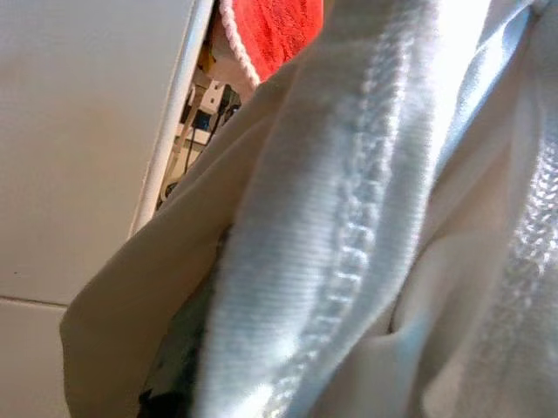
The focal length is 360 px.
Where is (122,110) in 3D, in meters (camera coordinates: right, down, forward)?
(-0.108, -0.067, 0.238)

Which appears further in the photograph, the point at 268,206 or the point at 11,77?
the point at 11,77

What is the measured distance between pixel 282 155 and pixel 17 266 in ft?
0.822

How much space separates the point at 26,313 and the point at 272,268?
0.262m

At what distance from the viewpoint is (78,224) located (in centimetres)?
24.4

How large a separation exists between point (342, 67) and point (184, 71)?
0.214 meters

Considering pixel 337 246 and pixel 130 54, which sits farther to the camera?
pixel 130 54

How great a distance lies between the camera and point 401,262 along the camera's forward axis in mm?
65

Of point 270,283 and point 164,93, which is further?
point 164,93

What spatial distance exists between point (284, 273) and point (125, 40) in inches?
9.07

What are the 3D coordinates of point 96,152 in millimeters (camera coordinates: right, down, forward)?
(-125, -38, 238)

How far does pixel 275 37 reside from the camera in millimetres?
317

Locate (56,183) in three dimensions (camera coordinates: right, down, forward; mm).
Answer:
(-150, -17, 233)

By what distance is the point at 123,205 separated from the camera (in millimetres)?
253

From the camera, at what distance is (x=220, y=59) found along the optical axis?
13.06 inches

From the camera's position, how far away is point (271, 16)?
310 millimetres

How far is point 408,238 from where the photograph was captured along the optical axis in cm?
6.4

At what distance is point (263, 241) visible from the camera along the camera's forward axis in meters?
0.061

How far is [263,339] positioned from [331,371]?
16 mm

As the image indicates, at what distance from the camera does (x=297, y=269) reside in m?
0.061

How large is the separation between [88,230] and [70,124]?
7.2 cm

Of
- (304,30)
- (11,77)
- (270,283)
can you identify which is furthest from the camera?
(304,30)

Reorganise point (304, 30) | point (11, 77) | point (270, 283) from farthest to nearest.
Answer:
point (304, 30) → point (11, 77) → point (270, 283)
